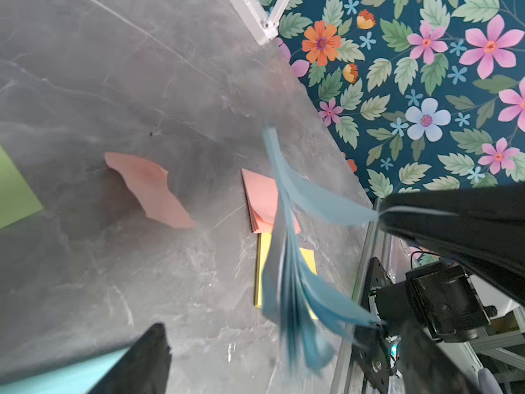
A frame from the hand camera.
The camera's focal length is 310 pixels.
Tell me how much farther the gripper must advance to line up with the curled pink page at x=144, y=177. Give it in cm. Round it.
Answer:
16
In the left-right direction, how far is the curled pink page at x=144, y=177 from the fingers? Give it in cm. Round it. Positive means right.
Answer:
-12
